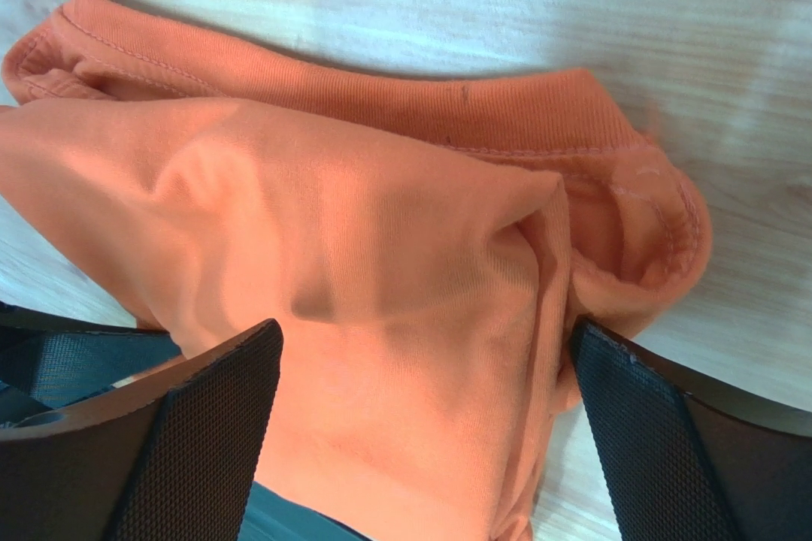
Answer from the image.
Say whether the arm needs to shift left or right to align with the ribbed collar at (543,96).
Right.

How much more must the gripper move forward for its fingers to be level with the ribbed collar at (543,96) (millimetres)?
29 millimetres.

